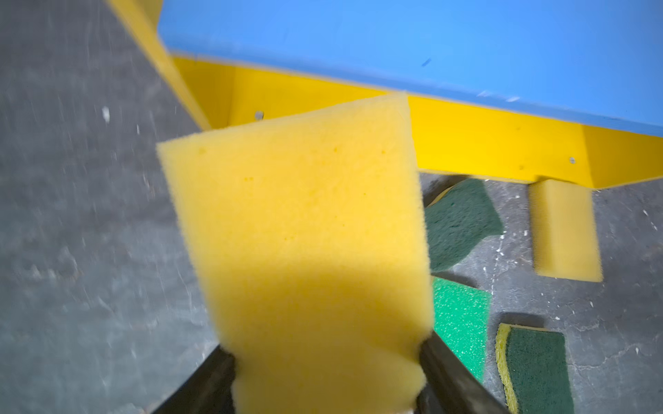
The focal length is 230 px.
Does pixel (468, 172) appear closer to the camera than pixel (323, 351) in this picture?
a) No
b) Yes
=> a
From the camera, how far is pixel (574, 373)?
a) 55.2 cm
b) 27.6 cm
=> b
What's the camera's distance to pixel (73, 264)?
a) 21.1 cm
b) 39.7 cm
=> a
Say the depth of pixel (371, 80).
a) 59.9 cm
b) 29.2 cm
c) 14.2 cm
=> c
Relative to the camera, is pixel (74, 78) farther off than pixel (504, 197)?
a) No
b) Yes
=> a
